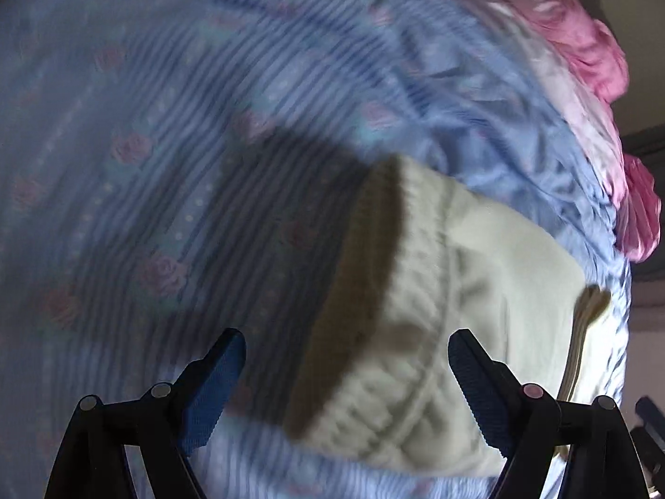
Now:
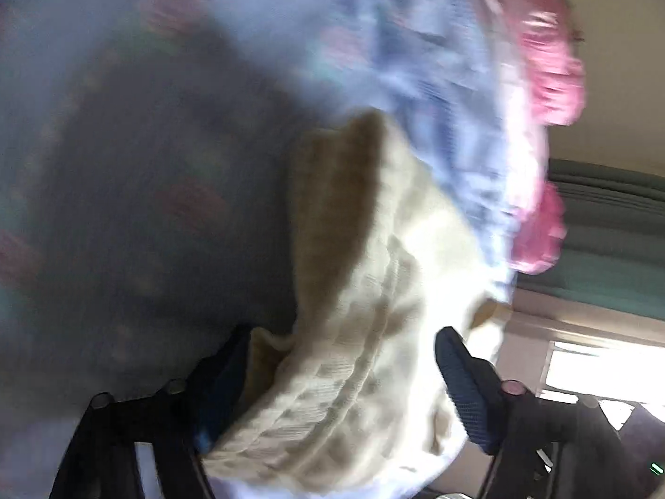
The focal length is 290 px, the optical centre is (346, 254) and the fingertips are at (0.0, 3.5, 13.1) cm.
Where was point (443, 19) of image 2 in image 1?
[451, 51]
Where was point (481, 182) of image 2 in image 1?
[554, 179]
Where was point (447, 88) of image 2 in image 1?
[478, 108]
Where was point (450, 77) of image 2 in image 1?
[480, 97]
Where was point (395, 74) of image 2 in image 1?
[434, 114]
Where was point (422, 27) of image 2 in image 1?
[437, 67]
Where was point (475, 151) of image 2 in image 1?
[538, 151]
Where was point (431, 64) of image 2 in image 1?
[457, 94]
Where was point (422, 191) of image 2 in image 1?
[466, 202]
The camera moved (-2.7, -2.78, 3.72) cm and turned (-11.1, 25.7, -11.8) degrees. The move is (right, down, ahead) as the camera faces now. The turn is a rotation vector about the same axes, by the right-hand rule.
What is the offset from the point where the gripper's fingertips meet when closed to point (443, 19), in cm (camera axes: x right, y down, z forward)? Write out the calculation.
Match in image 1: (451, 51)
Lens distortion: too large to triangulate
Estimated depth: about 14.8 cm
Right of the camera: about 6.9 cm
Down from the camera: about -17.0 cm
Offset = (right, down, depth) - fingertips = (6.9, -17.0, 14.8) - (0.0, 3.5, 13.1) = (6.9, -20.5, 1.7) cm
Would closing now pinch that exact spot? no
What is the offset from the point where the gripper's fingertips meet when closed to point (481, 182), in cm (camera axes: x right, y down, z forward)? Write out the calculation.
Match in image 1: (554, 179)
Lens distortion: too large to triangulate
Estimated depth: about 30.6 cm
Right of the camera: about 15.8 cm
Down from the camera: about -8.5 cm
Offset = (right, down, depth) - fingertips = (15.8, -8.5, 30.6) - (0.0, 3.5, 13.1) = (15.8, -12.0, 17.5) cm
Would closing now pinch that exact spot? no
